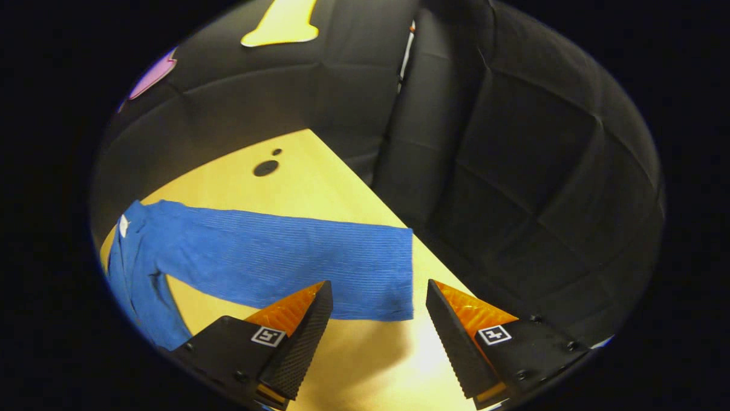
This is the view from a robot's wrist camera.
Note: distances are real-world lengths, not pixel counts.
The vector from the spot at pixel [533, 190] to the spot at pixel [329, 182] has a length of 520 millimetres.
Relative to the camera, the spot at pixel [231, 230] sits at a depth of 219 millimetres.
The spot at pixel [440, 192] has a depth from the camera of 667 millimetres.
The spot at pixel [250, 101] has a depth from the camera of 315 millimetres.
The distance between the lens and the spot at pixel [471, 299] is 96 millimetres.
